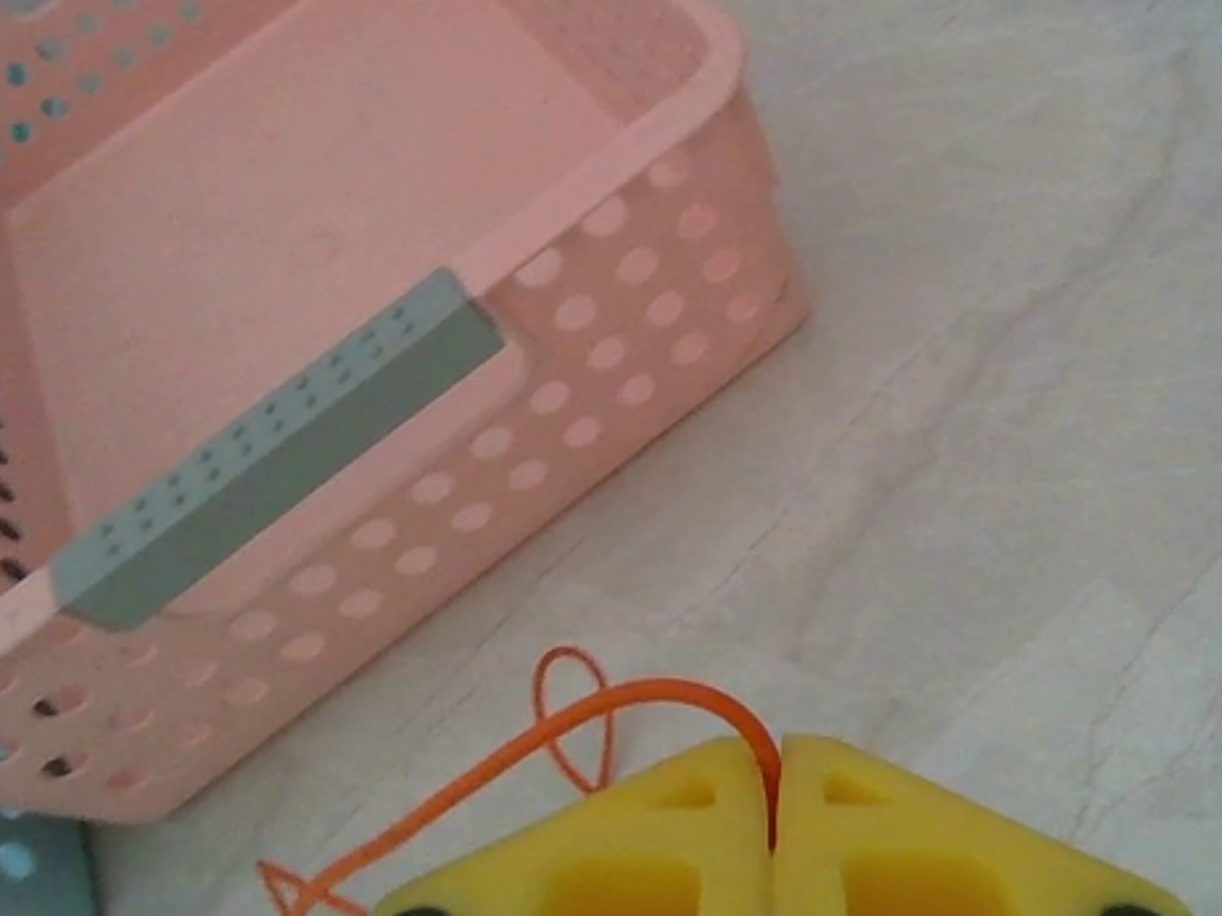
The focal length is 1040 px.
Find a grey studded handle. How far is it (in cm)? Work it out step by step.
Position in the image: (431, 336)
Edges: (71, 609), (476, 308)
Apparent size = sqrt((476 - 71)^2 + (609 - 308)^2) = 505 px
Actual size ≈ 7.8 cm
Depth = focal length * actual size / apparent size = 1040 * 7.8 / 505 = 16.1 cm
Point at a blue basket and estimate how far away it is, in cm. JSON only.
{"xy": [9, 877], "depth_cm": 20.8}
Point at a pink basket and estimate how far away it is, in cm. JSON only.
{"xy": [349, 223], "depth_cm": 31.5}
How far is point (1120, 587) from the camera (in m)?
0.193
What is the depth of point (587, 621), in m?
0.225
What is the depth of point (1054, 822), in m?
0.177
